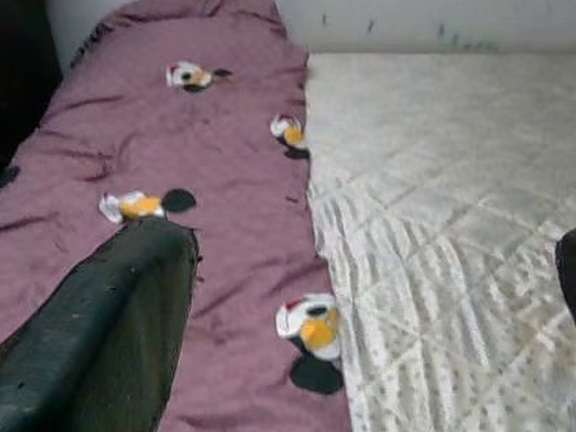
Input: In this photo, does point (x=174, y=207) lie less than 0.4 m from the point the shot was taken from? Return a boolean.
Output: False
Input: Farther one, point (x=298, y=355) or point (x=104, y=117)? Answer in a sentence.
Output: My answer is point (x=104, y=117).
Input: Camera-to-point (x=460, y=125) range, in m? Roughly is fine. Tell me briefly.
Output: Estimated at 1.07 m.
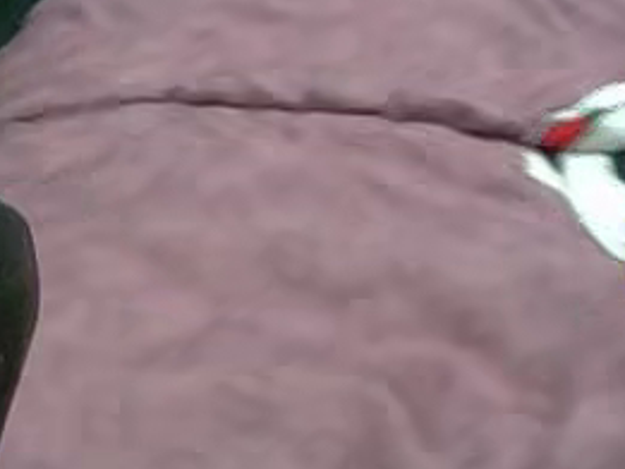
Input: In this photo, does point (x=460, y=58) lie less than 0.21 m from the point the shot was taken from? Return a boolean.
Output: False
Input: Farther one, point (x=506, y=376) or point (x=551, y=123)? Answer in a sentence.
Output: My answer is point (x=551, y=123).
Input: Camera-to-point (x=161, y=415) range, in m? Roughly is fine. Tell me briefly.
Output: Estimated at 0.24 m.
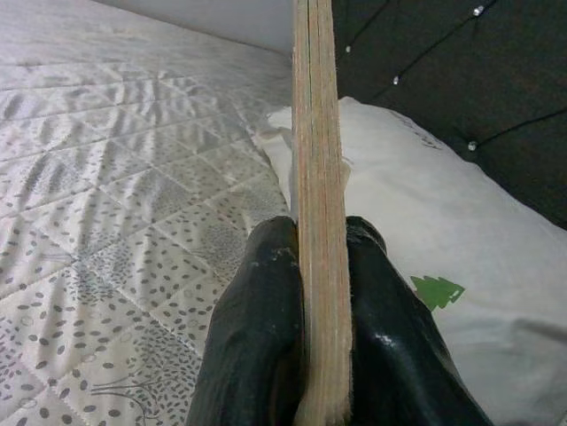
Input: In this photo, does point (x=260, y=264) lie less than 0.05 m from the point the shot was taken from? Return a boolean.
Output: False
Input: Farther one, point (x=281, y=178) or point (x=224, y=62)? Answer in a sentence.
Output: My answer is point (x=224, y=62).
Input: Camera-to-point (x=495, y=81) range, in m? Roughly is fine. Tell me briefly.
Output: Estimated at 0.60 m.
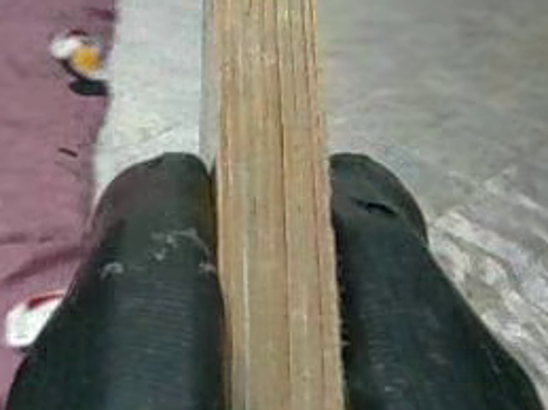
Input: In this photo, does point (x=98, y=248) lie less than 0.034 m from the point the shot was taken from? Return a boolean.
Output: False
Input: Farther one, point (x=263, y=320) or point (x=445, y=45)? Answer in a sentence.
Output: My answer is point (x=445, y=45).
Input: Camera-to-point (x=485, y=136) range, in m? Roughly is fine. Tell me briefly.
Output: Estimated at 0.99 m.
